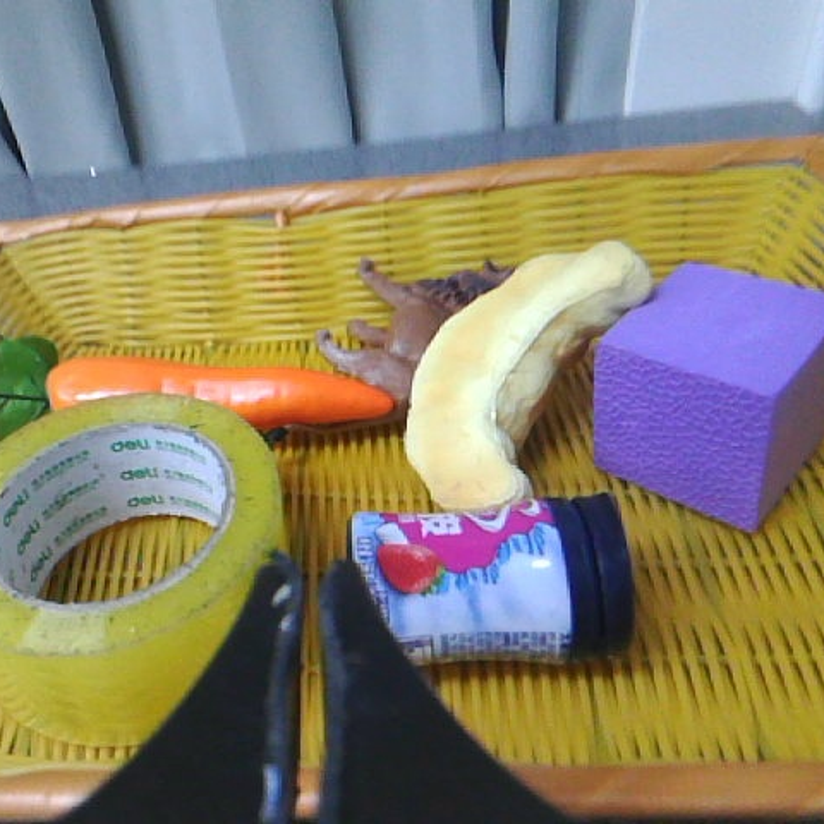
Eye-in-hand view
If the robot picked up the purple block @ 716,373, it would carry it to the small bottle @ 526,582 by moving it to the left in the frame.
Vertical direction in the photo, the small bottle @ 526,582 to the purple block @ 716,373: up.
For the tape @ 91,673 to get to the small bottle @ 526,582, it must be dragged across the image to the right.
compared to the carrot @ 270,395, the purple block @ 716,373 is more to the right in this shot.
